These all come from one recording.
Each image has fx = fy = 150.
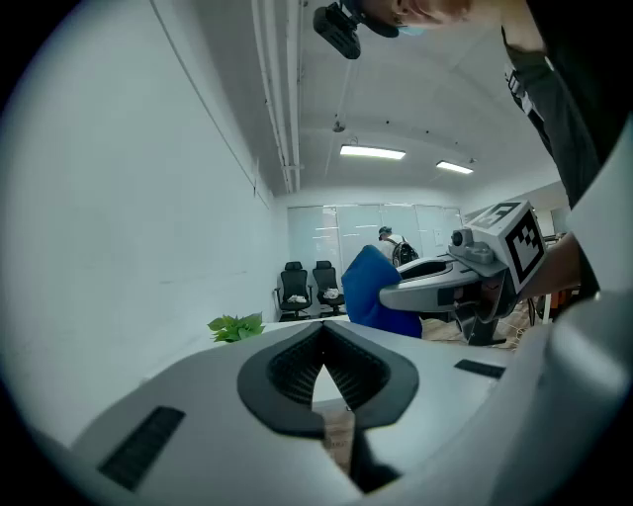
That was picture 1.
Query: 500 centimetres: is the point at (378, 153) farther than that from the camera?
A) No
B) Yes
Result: A
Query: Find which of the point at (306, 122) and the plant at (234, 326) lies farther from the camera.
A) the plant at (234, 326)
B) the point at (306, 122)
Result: B
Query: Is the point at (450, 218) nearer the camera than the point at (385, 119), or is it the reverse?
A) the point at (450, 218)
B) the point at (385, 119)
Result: B
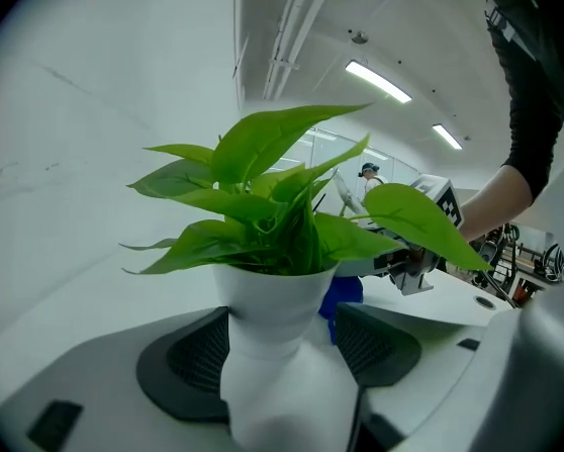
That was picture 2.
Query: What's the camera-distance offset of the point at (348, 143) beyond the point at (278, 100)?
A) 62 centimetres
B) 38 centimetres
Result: B
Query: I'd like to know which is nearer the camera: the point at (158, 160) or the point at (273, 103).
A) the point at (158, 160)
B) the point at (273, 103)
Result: A
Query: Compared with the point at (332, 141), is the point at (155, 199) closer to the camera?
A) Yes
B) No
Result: A
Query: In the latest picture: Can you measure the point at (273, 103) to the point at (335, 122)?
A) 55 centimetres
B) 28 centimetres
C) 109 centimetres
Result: C
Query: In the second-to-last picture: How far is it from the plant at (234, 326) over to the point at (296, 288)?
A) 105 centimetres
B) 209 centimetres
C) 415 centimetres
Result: B
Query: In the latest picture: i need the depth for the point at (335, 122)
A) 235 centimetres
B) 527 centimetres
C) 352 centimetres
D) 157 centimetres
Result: A
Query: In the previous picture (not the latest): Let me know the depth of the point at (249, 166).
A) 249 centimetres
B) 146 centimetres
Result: B
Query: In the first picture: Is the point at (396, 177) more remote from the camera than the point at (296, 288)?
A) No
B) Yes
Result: B
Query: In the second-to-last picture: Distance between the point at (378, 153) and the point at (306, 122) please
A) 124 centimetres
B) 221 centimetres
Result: A
